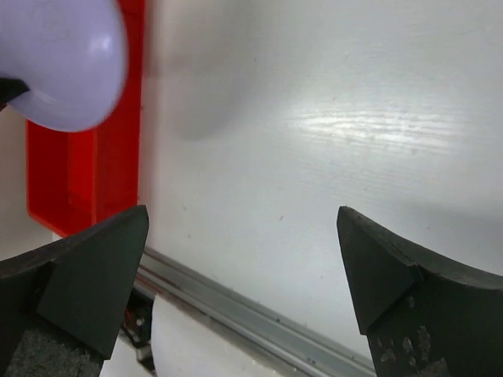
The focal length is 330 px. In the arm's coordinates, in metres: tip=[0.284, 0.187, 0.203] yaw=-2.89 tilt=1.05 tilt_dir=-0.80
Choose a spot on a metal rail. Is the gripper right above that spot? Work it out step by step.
Metal rail: pixel (309, 351)
Going straight down, the gripper lands at: (387, 189)
Offset right in the image ~ -0.083 m
Offset up in the image ~ -0.180 m
Image right, in the arm's axes = (cos(yaw), sin(yaw)) = (cos(-2.89), sin(-2.89)) = (-0.969, -0.249)
Image up, in the arm's axes = (-sin(yaw), cos(yaw)) = (0.249, -0.969)
Move = offset right * image right + offset up * image up = -0.083 * (-0.969, -0.249) + (-0.180) * (0.249, -0.969) = (0.036, 0.195) m
Target = tip + move = (0.284, 0.187) + (0.036, 0.195) = (0.320, 0.382) m
Length of the move = sqrt(0.036**2 + 0.195**2) = 0.198 m
Lined up (within 0.02 m)? 0.198 >= 0.02, so no
